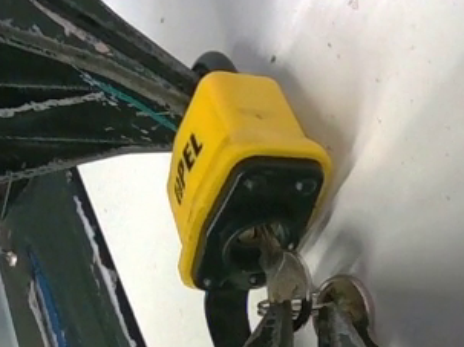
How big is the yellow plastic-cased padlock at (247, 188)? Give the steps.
True size ≈ 5.3 cm
Edge pixels: (233, 287), (263, 77)
Size in pixels = √((263 − 233)² + (287 − 77)²) = 212 px
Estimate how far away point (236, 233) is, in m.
0.15
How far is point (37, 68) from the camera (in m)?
0.16
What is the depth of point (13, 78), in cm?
16.2
